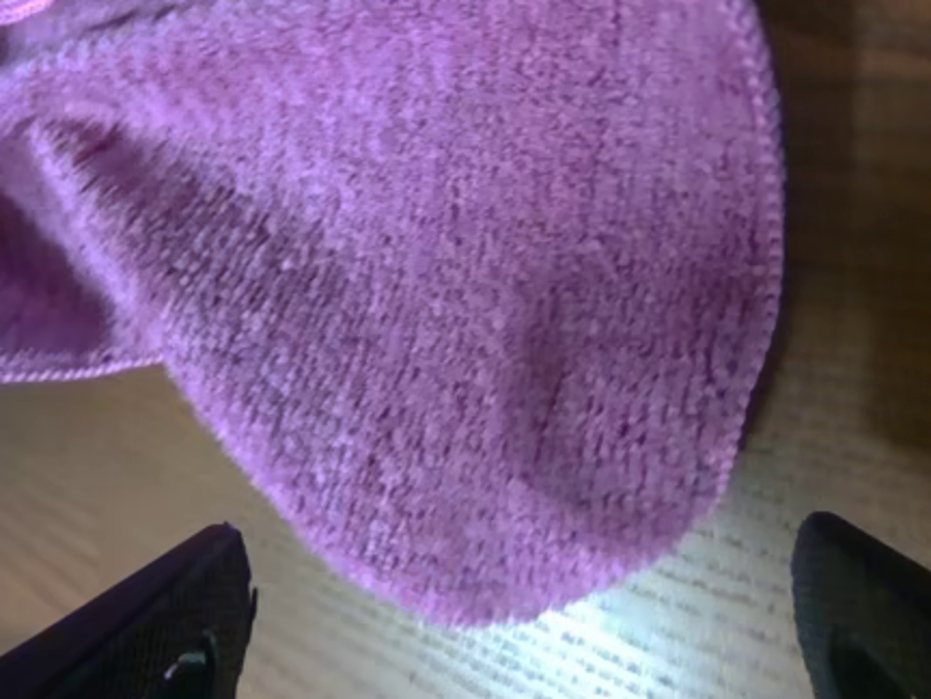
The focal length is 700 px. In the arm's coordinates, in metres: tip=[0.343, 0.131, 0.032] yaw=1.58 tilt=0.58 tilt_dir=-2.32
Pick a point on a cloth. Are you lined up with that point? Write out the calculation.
Cloth: at (352, 171)
Where the gripper would land: (572, 518)
Offset right in the picture ≈ -0.054 m
Offset up in the picture ≈ 0.064 m
Picture right, in the arm's axes = (cos(yaw), sin(yaw)) = (cos(1.58), sin(1.58)) = (-0.009, 1.000)
Picture up, in the arm's axes = (-sin(yaw), cos(yaw)) = (-1.000, -0.009)
Move = offset right · picture right + offset up · picture up = -0.054 · (-0.009, 1.000) + 0.064 · (-1.000, -0.009) = (-0.064, -0.055) m
Goal = tip + move = (0.343, 0.131) + (-0.064, -0.055) = (0.279, 0.076) m
Length of the move = √((-0.064)² + (-0.055)²) = 0.084 m
Lined up (within 0.02 m)? 0.084 ≥ 0.02, so no
